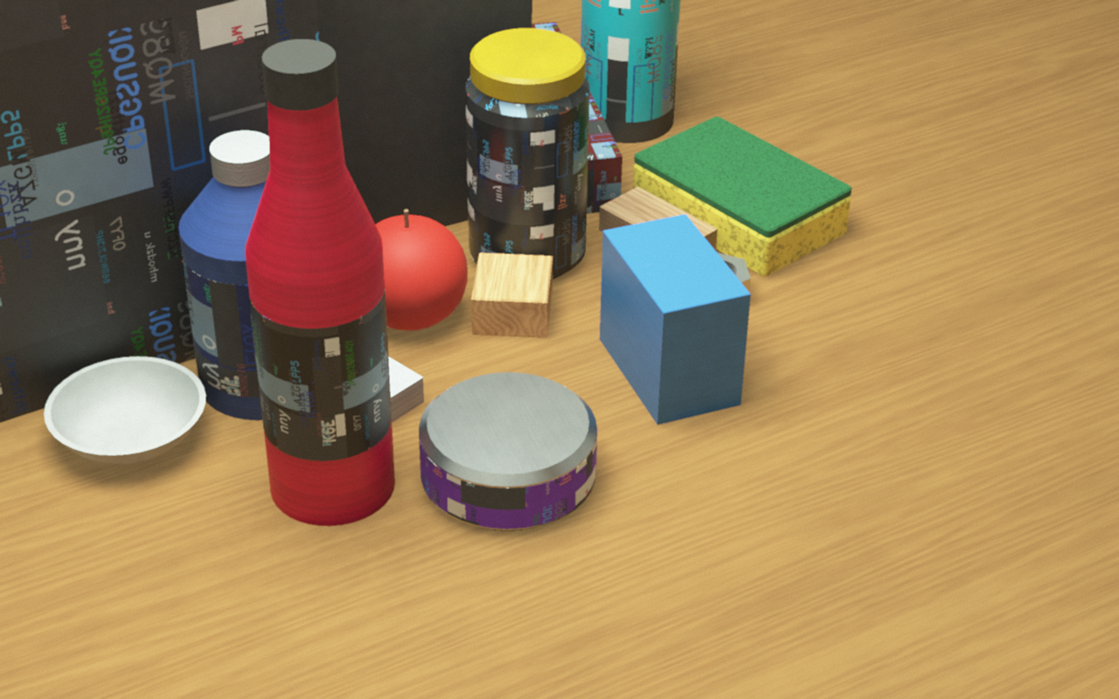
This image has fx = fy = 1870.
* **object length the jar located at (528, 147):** 12.2 centimetres
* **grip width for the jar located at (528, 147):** 6.5 centimetres
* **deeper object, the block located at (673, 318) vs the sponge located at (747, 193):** the sponge
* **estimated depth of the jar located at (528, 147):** 98.2 centimetres
